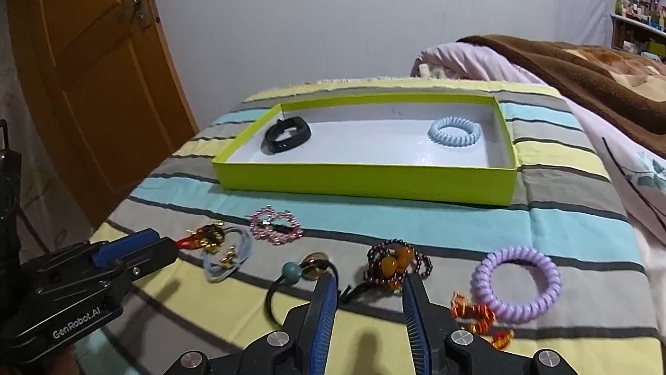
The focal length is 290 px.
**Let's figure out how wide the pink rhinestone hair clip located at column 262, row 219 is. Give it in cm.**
2.5 cm

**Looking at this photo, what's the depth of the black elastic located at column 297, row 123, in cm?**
34.0 cm

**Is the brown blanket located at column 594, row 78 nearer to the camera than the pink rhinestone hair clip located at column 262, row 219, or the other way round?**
the pink rhinestone hair clip

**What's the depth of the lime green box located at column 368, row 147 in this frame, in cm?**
29.7 cm

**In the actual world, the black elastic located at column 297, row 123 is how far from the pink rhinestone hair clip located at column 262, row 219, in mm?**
163 mm

